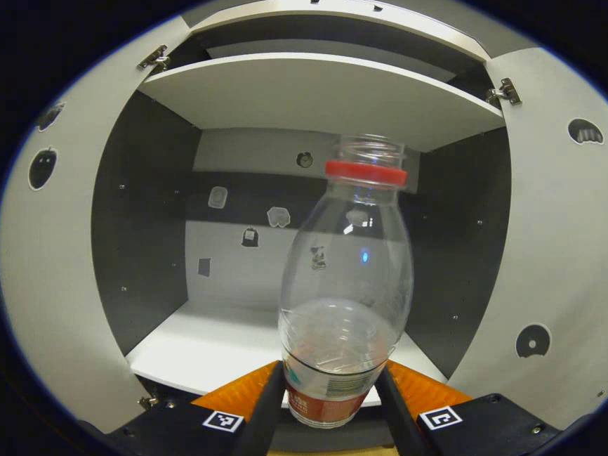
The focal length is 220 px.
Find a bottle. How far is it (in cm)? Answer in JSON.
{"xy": [342, 294], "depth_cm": 7.7}
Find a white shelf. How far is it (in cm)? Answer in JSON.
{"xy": [212, 346], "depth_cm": 30.7}
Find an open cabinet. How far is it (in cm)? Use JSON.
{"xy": [317, 90], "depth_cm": 22.9}
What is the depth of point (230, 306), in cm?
46.9
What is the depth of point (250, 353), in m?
0.31
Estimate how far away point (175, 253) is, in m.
0.38
